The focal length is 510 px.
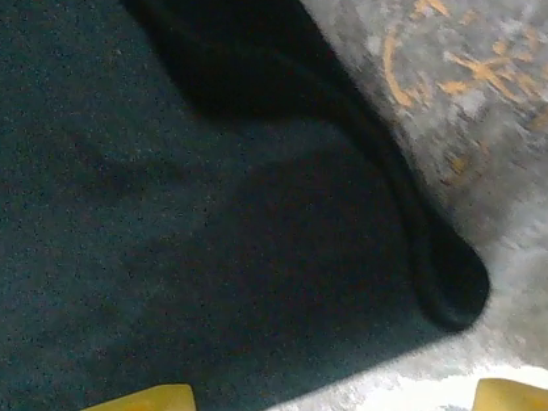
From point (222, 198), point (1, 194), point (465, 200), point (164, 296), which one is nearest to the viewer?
point (465, 200)

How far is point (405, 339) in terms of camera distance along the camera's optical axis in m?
0.105

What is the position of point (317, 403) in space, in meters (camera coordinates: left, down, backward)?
(-0.011, 0.052, -0.133)

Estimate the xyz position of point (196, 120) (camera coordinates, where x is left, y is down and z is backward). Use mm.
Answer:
(16, -18, -114)

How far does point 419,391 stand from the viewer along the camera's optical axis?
0.113 m

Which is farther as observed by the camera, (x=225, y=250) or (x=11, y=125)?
(x=11, y=125)

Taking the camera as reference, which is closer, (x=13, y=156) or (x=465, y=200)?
(x=465, y=200)

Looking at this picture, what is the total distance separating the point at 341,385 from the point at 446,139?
68 millimetres

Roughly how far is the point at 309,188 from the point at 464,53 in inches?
1.55

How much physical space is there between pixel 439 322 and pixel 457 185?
2.8 cm

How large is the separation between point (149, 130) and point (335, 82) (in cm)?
4.6

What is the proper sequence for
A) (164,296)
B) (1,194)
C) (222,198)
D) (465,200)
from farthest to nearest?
(1,194) > (164,296) > (222,198) > (465,200)

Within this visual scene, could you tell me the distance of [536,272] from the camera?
8.9cm

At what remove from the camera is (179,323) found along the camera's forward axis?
142 millimetres

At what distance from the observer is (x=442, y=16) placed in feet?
0.276

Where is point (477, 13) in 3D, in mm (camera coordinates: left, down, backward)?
(-33, -31, -81)

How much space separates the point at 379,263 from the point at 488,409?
3.3 cm

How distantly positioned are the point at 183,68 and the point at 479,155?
6.3 centimetres

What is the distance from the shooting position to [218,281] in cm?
12.8

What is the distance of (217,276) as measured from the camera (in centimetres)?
12.8

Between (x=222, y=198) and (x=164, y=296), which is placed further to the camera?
(x=164, y=296)

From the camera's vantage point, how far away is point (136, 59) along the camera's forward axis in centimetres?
11.7

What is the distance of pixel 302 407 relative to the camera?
137mm
